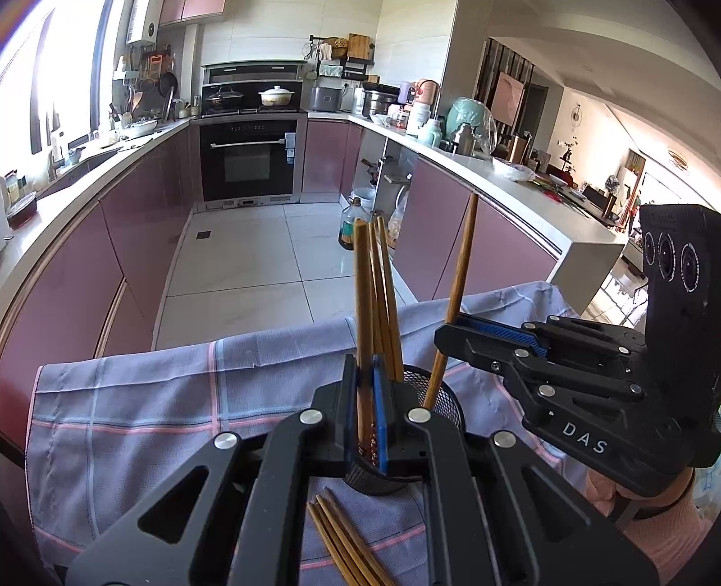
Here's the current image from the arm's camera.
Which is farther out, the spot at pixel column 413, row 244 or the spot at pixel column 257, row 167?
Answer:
The spot at pixel column 257, row 167 is further away.
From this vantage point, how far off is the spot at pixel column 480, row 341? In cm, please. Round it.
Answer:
Roughly 13 cm from the viewpoint.
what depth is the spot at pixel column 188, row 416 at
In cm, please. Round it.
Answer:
I'd estimate 22 cm.
